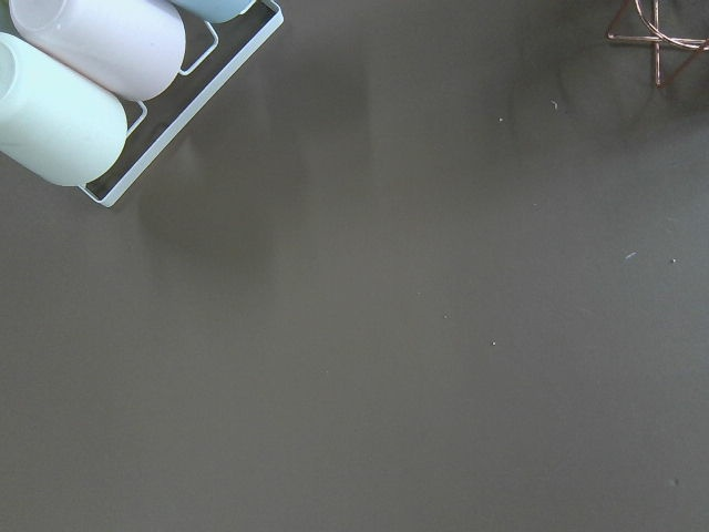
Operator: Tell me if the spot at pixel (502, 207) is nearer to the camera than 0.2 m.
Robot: Nope.
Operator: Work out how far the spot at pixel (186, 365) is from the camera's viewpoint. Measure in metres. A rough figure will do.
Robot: 0.41
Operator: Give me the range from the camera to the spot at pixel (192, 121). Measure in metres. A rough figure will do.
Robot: 0.45
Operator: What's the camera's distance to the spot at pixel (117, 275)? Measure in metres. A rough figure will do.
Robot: 0.43
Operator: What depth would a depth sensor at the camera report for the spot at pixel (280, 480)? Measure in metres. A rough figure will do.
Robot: 0.39
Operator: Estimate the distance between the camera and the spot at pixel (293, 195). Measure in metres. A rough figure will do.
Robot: 0.43
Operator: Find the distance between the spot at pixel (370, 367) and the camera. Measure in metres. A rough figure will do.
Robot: 0.40
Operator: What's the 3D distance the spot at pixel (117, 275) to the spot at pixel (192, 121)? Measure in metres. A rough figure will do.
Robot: 0.15
